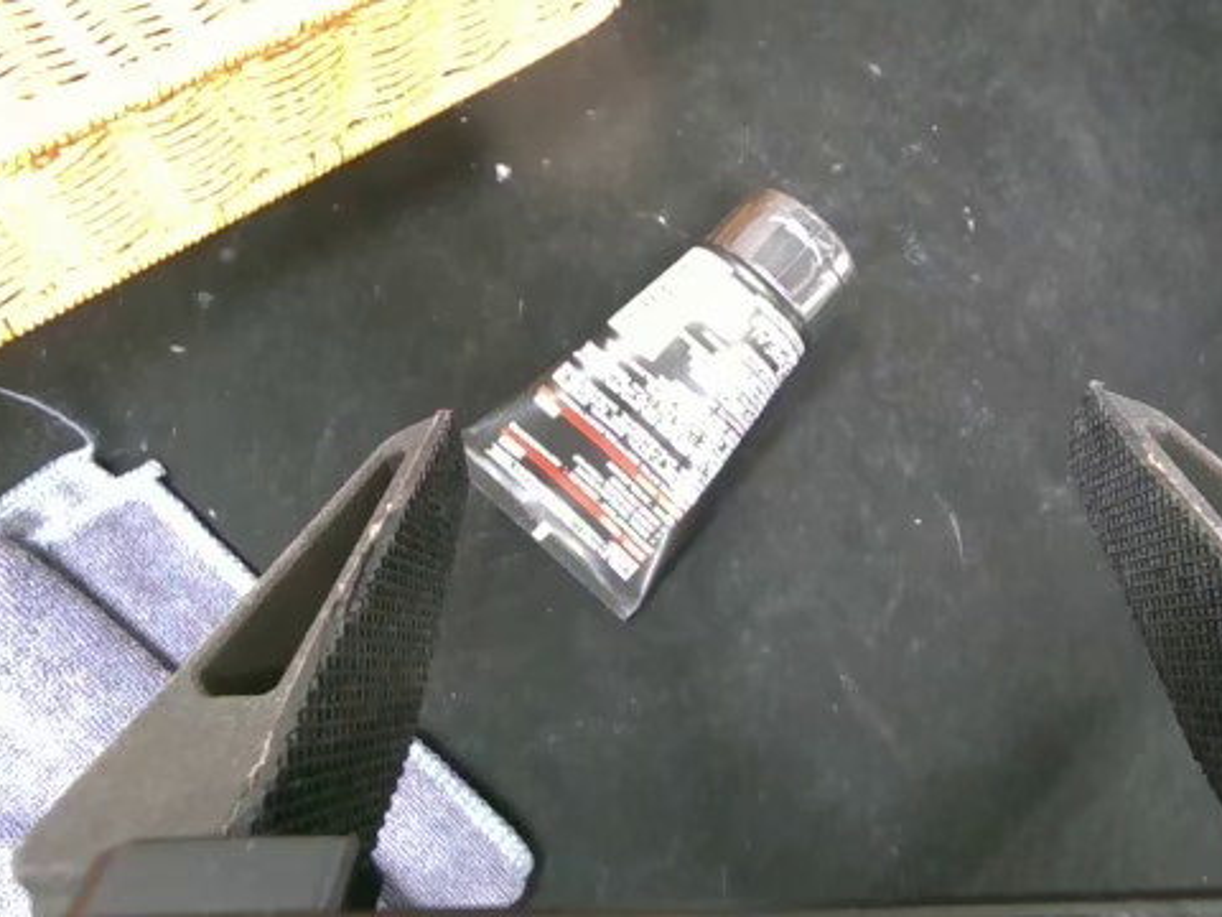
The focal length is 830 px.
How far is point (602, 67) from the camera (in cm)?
30.1
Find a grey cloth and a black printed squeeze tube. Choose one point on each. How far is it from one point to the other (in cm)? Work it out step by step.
Grey cloth: at (133, 582), depth ≈ 21.6 cm
Black printed squeeze tube: at (602, 454), depth ≈ 24.7 cm
Offset in the image plane ≈ 12.6 cm
Depth offset = 24.7 − 21.6 = 3.1 cm
Straight-line distance = √(offset in the image plane² + depth offset²) = √(12.6² + 3.1²) = 13.0 cm
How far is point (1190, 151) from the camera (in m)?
0.356
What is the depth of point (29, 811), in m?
0.186
